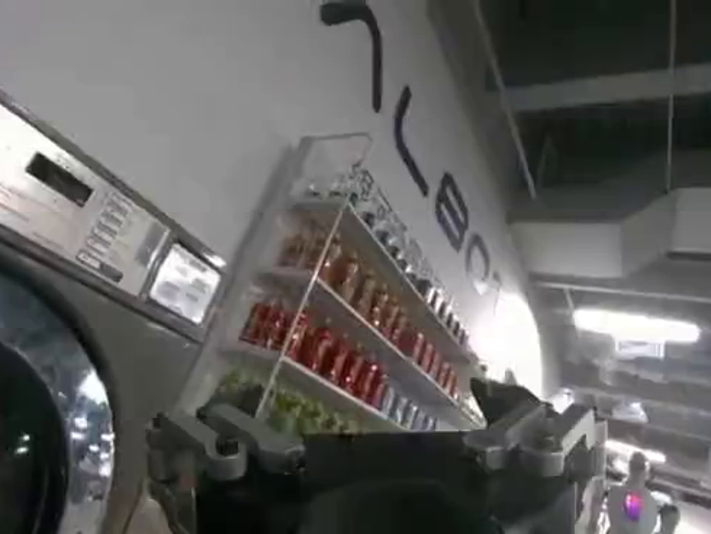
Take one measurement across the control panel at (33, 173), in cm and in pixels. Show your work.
Actual size ≈ 10.7 cm
Edge pixels: (6, 226), (51, 142)
Apparent size = √((51 - 6)² + (226 - 142)²) = 95 px
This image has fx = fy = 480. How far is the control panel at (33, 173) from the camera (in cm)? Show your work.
Distance from the camera = focal length · actual size / apparent size = 480 · 10.7 / 95 = 54.1 cm
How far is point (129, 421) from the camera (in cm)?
67.6
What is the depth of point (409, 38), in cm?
307.2
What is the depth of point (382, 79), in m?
2.83
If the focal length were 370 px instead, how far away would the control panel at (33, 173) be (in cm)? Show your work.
Distance from the camera = focal length · actual size / apparent size = 370 · 10.7 / 95 = 41.7 cm
